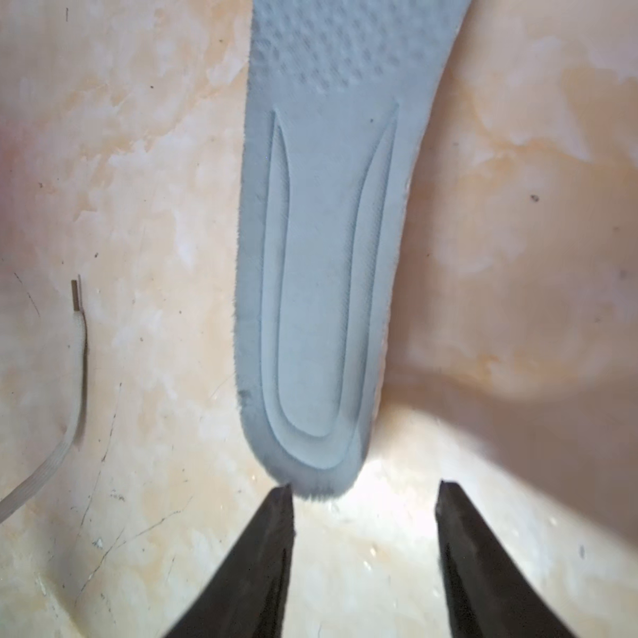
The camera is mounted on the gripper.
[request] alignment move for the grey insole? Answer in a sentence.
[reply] Go 0.5 centimetres to the left and 10.3 centimetres up.
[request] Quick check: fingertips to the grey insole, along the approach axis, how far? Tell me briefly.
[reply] Roughly 6.9 centimetres ahead of the tips.
